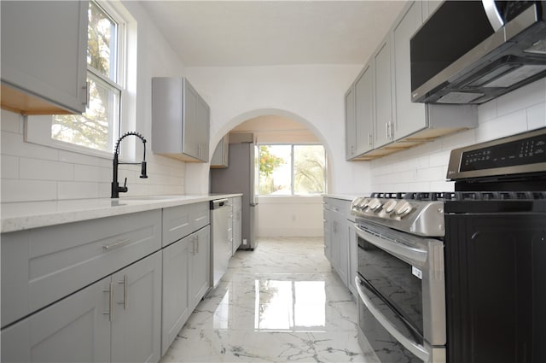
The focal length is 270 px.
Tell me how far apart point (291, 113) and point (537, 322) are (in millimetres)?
3304

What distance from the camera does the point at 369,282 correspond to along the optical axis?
1.51 meters

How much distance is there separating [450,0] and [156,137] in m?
2.62

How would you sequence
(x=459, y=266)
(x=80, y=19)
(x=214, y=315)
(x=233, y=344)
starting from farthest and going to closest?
(x=214, y=315) → (x=233, y=344) → (x=80, y=19) → (x=459, y=266)

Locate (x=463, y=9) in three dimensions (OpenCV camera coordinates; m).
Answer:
(0.91, -0.82, 1.31)

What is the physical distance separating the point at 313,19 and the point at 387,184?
6.41ft

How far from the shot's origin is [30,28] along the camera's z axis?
1.04 m

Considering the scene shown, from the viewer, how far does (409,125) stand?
194 centimetres

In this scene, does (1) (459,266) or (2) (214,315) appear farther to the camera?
(2) (214,315)

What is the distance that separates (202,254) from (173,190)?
4.42ft

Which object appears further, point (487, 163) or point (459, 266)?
point (487, 163)

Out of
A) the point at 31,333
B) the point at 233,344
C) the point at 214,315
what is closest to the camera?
the point at 31,333

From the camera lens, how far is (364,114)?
114 inches

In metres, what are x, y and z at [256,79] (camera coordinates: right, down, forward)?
(-0.23, -1.42, 3.82)

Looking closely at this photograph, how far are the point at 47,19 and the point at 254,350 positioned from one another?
1982 mm

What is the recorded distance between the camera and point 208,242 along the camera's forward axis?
2.48 meters

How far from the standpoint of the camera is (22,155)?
4.44ft

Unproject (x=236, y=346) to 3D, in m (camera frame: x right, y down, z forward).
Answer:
(-0.23, 1.05, 1.74)

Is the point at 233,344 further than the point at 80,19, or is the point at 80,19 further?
the point at 233,344

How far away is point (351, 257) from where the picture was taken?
7.69 feet

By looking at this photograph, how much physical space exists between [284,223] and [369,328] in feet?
14.7

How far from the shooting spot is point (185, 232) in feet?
6.14

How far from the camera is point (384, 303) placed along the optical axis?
4.29ft
